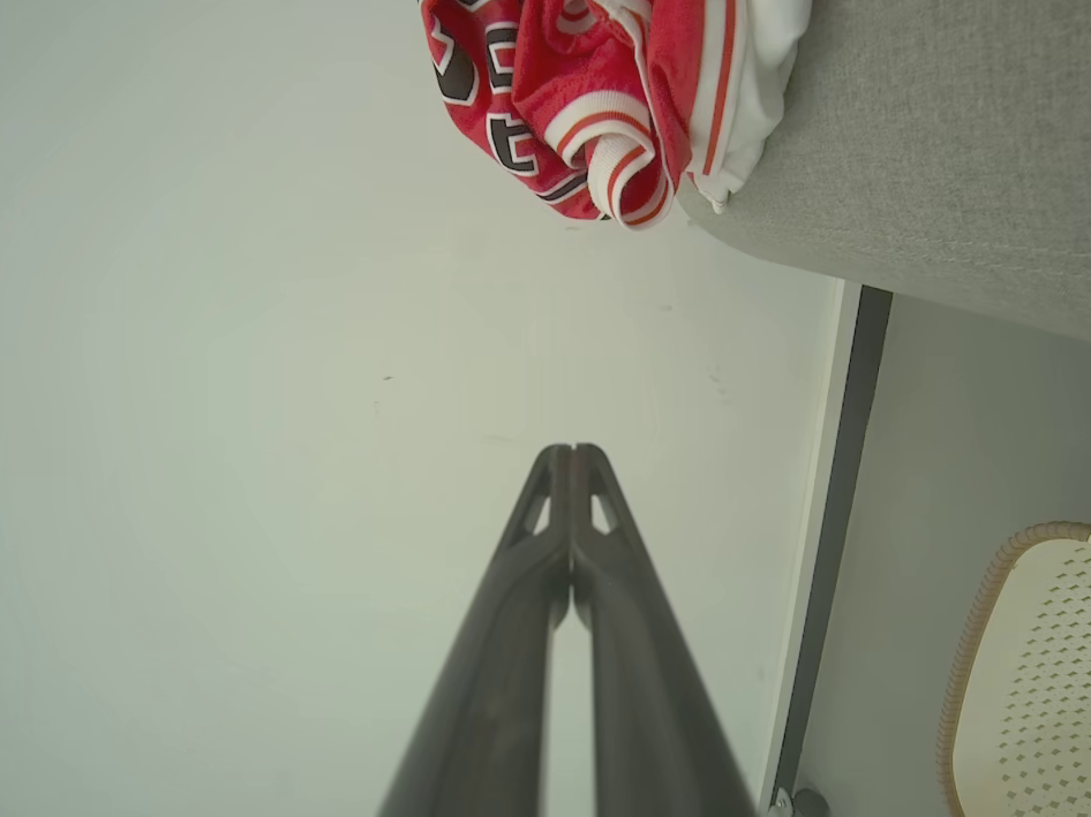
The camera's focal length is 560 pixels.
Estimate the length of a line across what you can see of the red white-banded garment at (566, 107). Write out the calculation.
Real size ≈ 13.8 cm
Edge pixels: (448, 107), (781, 107)
Size in pixels = 781 − 448 = 333 px
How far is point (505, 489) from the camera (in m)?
0.70
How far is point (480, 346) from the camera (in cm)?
62.0
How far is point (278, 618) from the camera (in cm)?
74.0
